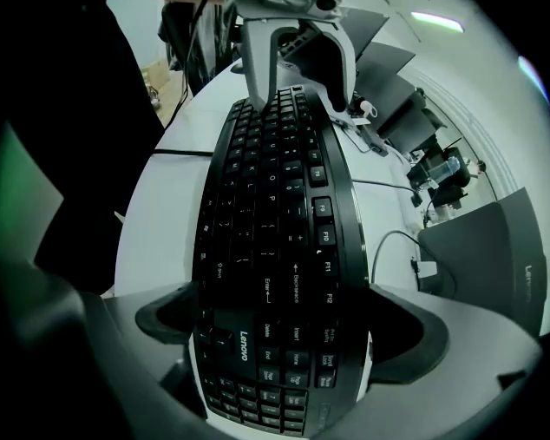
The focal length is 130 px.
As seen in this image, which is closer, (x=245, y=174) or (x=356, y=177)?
(x=245, y=174)

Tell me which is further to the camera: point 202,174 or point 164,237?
point 202,174

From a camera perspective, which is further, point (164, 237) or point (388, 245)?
point (388, 245)

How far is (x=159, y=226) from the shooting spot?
119 mm

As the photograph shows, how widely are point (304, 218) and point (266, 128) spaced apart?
115mm

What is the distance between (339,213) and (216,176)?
4.98 inches

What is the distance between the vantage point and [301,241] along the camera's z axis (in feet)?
0.33

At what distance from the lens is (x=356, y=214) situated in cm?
9.7

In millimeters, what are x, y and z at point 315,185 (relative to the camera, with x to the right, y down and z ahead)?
(35, -30, 109)

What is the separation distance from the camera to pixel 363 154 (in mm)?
298

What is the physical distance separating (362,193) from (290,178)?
0.669ft

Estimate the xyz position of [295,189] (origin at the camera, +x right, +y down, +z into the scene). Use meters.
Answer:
(0.018, -0.027, 0.112)

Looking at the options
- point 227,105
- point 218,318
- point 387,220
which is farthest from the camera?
point 387,220

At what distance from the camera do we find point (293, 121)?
0.436ft

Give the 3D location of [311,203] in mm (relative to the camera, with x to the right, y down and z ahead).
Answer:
(30, -14, 107)

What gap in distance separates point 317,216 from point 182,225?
0.456 feet

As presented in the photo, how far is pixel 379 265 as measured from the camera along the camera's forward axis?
19.3 centimetres

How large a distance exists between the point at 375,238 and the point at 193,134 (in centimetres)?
36.2

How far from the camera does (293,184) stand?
11.4 centimetres

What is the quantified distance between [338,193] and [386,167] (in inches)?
16.38

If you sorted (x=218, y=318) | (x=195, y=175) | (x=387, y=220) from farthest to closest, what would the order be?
(x=387, y=220) > (x=195, y=175) > (x=218, y=318)

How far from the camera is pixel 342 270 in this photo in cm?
8.8

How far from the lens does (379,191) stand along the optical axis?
26.5 centimetres
